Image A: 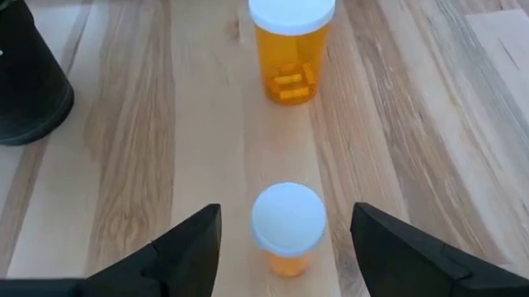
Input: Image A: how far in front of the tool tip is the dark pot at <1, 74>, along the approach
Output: 0.078 m
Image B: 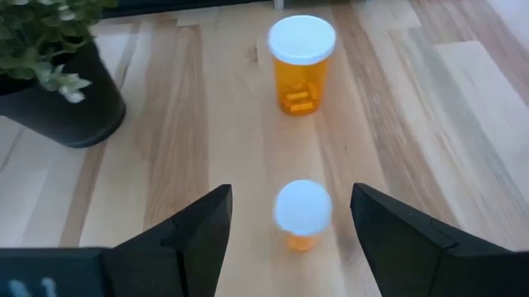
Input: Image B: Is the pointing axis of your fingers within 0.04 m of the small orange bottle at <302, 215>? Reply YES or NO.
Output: YES
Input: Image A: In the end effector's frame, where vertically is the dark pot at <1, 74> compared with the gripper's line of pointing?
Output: up by 0.042 m
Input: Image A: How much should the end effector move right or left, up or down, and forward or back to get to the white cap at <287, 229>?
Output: left by 0.001 m, down by 0.004 m, back by 0.001 m
